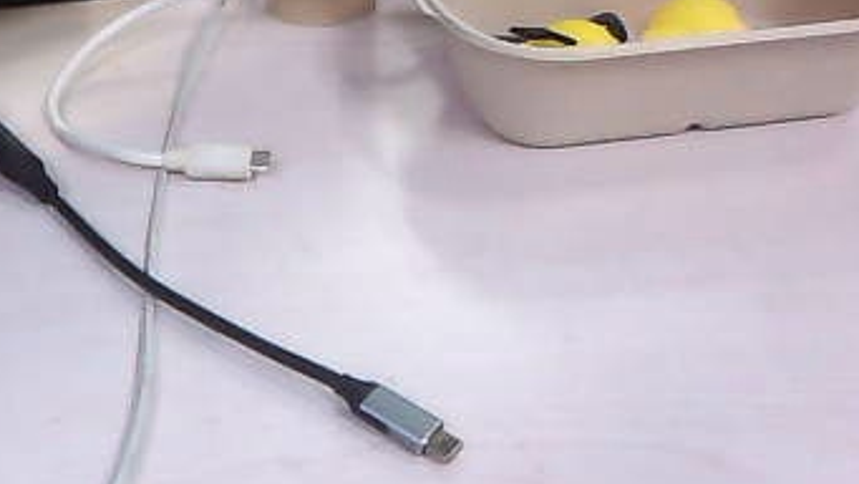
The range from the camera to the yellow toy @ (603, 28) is 0.445 metres.
